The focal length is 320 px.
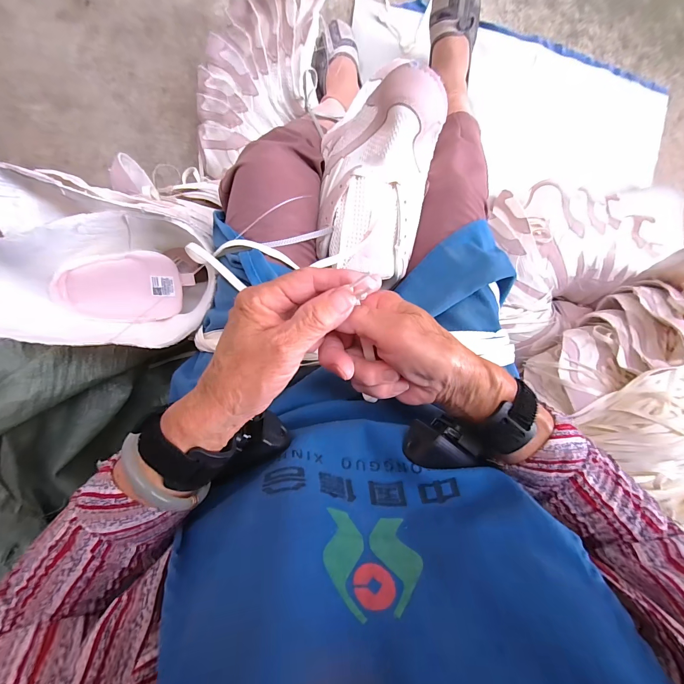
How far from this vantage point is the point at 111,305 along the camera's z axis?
383 mm

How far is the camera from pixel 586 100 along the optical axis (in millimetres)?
769

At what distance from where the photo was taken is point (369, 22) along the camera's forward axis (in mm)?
660

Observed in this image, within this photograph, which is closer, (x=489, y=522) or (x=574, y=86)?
(x=489, y=522)

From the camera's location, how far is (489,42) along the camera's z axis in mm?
712

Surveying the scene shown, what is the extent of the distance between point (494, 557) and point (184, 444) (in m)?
0.199

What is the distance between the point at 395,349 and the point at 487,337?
0.215 m

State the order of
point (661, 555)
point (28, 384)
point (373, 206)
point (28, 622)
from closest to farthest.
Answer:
1. point (28, 622)
2. point (661, 555)
3. point (373, 206)
4. point (28, 384)

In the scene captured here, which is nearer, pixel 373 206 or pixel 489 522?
pixel 489 522

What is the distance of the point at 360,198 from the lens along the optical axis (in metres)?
0.328

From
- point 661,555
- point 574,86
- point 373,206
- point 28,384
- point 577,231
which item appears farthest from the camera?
point 574,86

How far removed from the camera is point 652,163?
79.9cm

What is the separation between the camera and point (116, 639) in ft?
0.575

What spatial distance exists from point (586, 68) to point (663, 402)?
30.91 inches

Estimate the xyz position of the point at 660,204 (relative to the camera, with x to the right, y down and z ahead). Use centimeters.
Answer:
(75.0, -32.4, 76.5)

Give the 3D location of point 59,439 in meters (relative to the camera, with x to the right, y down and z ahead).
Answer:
(-0.439, 0.152, 0.505)

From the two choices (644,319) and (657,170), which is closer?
(644,319)

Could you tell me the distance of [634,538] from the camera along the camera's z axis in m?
0.223

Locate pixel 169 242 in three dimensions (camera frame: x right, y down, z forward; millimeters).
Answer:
(-208, -120, 391)

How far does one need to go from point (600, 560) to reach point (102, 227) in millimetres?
519

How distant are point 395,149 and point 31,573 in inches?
16.56

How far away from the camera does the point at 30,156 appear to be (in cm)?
60.0
